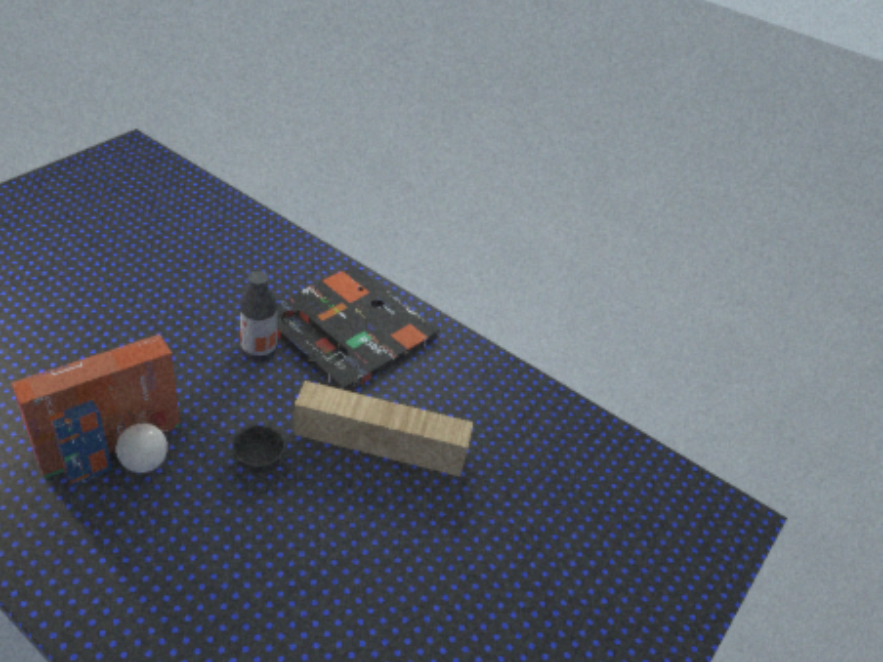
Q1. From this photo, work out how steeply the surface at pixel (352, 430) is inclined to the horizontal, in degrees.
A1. About 89°

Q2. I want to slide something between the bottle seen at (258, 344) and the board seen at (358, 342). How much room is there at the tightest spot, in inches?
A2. About 0.6 inches

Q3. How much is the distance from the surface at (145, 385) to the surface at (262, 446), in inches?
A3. About 7.4 inches

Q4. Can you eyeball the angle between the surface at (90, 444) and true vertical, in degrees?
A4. About 0°

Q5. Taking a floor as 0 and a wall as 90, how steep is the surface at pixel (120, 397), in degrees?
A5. About 90°

